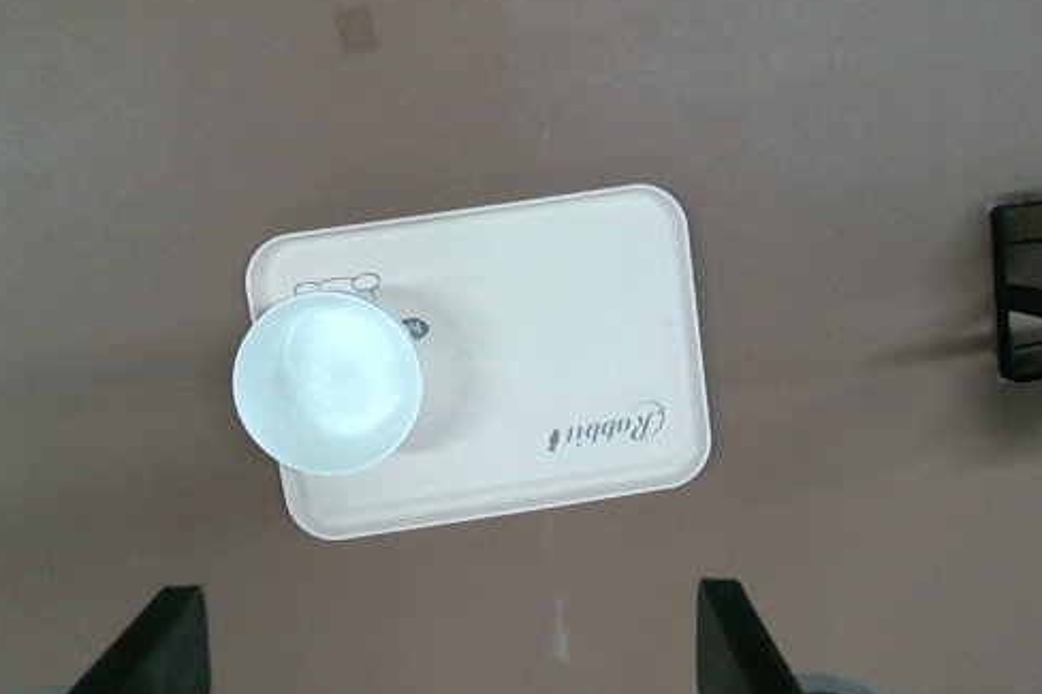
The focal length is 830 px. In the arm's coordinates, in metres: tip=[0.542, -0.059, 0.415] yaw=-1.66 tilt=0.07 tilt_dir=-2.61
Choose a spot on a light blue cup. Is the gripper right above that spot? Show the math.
Light blue cup: pixel (327, 366)
Going straight down, the gripper lands at: (469, 287)
Offset right in the picture ≈ -0.098 m
Offset up in the picture ≈ -0.049 m
Picture right, in the arm's axes = (cos(yaw), sin(yaw)) = (cos(-1.66), sin(-1.66)) = (-0.089, -0.996)
Picture up, in the arm's axes = (-sin(yaw), cos(yaw)) = (0.996, -0.089)
Move = offset right * picture right + offset up * picture up = -0.098 * (-0.089, -0.996) + (-0.049) * (0.996, -0.089) = (-0.040, 0.102) m
Target = tip + move = (0.542, -0.059) + (-0.040, 0.102) = (0.502, 0.043) m
Length of the move = sqrt((-0.040)^2 + 0.102^2) = 0.110 m
Lined up (within 0.02 m)? 0.110 >= 0.02, so no
